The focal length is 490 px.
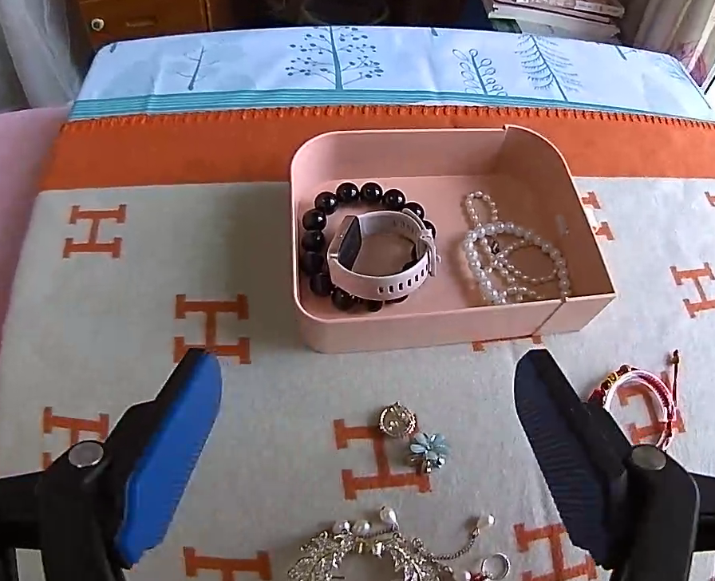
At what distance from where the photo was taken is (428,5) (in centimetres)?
98.5

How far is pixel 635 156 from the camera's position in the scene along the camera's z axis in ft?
1.207

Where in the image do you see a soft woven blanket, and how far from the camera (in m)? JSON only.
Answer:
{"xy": [110, 329], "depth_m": 0.274}

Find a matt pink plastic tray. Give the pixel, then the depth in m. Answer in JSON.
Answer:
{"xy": [450, 326], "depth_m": 0.258}

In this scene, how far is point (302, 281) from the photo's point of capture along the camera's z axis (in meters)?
0.292

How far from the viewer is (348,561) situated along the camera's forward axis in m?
0.225

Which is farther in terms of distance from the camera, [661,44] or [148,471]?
[661,44]

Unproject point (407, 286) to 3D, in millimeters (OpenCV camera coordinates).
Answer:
(26, -2, 258)

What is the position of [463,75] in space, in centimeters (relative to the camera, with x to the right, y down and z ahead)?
(9.5, -19.0, 40.2)

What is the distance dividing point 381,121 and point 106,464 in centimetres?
33.8

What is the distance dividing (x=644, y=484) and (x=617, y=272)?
28.3 centimetres

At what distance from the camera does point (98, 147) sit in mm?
339

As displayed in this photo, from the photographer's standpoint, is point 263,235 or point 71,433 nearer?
point 71,433

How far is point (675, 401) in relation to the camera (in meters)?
0.266

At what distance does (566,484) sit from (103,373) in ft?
0.853

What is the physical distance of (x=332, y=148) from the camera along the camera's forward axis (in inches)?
11.90

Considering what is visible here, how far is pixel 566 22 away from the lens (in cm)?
72.5

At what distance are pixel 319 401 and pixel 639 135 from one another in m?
0.362

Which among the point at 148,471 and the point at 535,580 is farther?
the point at 535,580
